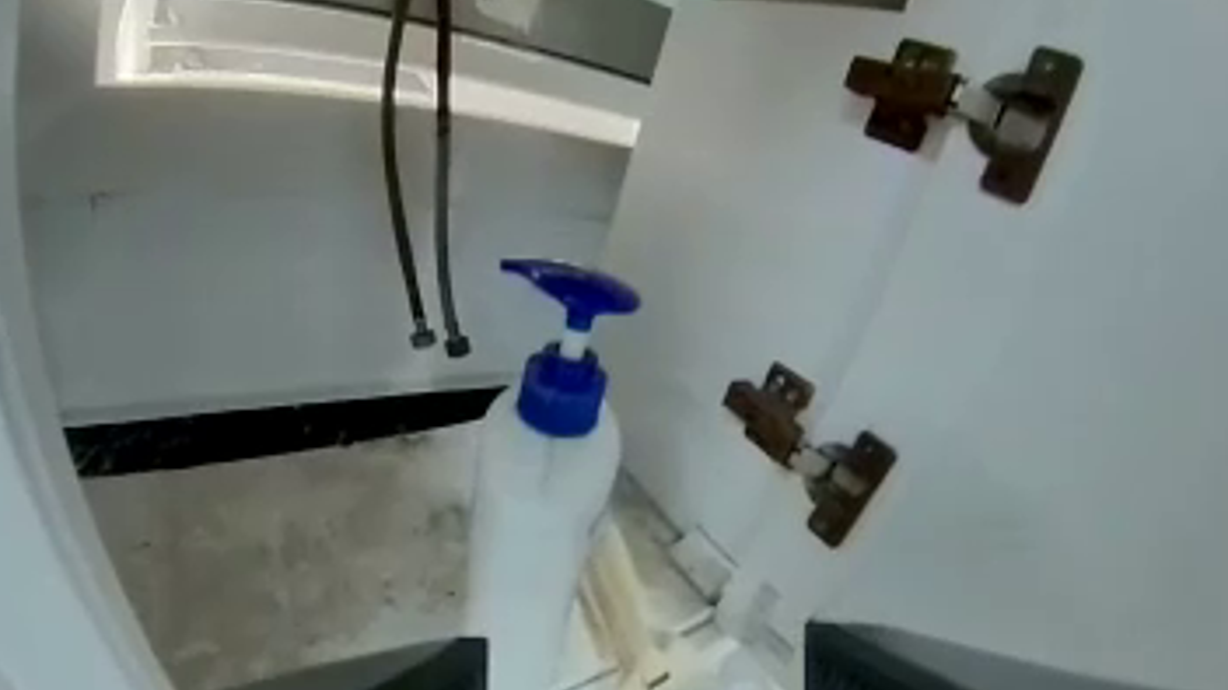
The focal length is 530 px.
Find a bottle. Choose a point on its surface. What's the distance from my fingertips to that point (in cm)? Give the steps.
Where the fingertips would meet: at (691, 615), depth ~ 11.0 cm
Bottle: at (551, 450), depth ~ 17.3 cm
Ahead = object depth - fingertip depth = 17.3 - 11.0 = 6.3 cm
Right of the fingertips ~ -4.3 cm
Down from the fingertips ~ -2.8 cm
Distance = sqrt(ahead**2 + right**2 + down**2) = sqrt(6.3**2 + (-4.3)**2 + (-2.8)**2) = 8.1 cm
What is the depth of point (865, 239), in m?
0.24
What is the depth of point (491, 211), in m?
0.54
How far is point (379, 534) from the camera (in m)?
0.28
